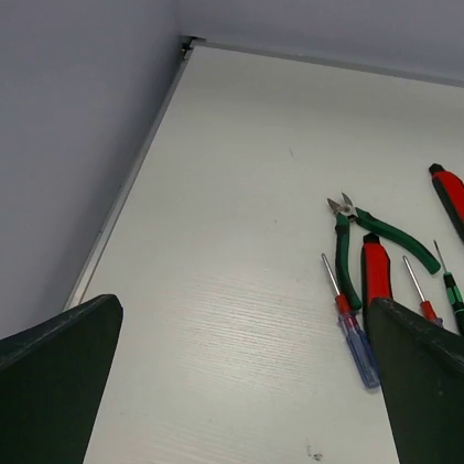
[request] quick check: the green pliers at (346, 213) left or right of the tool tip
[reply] right
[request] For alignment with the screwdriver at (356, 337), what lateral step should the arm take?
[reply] 10.5 cm right
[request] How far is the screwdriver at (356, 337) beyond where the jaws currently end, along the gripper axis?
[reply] approximately 13.6 cm
